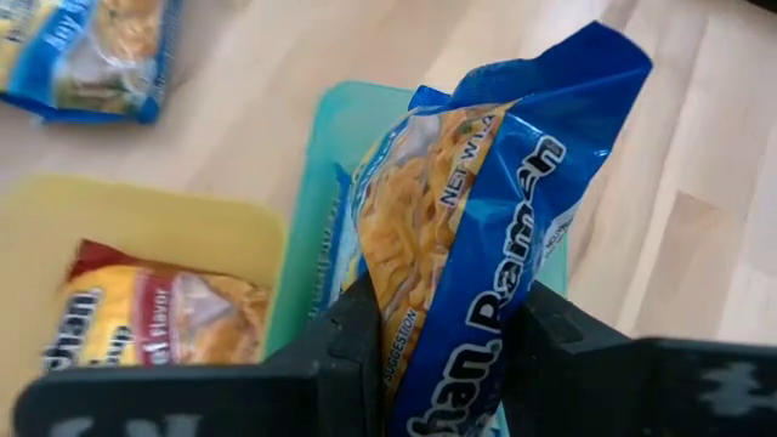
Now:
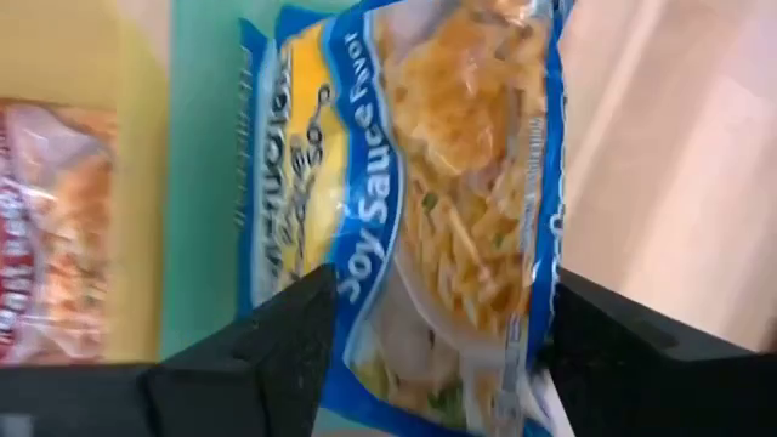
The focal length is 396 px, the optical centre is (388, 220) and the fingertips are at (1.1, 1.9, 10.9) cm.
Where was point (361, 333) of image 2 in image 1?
out of view
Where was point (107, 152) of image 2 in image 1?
[239, 314]
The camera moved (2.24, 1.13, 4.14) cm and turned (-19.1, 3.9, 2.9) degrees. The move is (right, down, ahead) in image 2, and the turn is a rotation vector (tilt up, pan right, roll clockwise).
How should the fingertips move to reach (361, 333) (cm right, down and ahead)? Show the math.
In image 1: out of view, so can't triangulate
Depth ≈ 9.9 cm
Right of the camera = (x - centre x) * depth / focal length = (361 - 388) * 9.9 / 396 = -0.7 cm
Down from the camera = (y - centre y) * depth / focal length = (333 - 220) * 9.9 / 396 = 2.8 cm
Offset = (right, down, depth) - fingertips = (-0.7, 2.8, 9.9) - (1.1, 1.9, 10.9) = (-1.8, 0.9, -1.0) cm
Would closing now pinch that exact spot? yes
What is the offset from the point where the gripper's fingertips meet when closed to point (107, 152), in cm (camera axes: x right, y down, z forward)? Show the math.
In image 1: (239, 314)
Lens distortion: small
Corrected for the turn = (239, 314) rotated by (19.1, -3.9, -2.9) degrees = (213, 189)
Shift in x = 213 - 107 = 106 px
Pixels from centre = 213 - 388 = -175 px
Depth = (focal length * move right - pixels from centre * move ahead) / shift = (396 * 2.24 - (-175) * 4.14) / 106 = (887.04 - (-724.5)) / 106 = 1611.54 / 106 = 15.2 cm
Right of the camera ≈ -11.0 cm
Down from the camera ≈ -2.6 cm
Offset = (right, down, depth) - fingertips = (-11.0, -2.6, 15.2) - (1.1, 1.9, 10.9) = (-12.1, -4.5, 4.3) cm
Would closing now pinch that exact spot? no
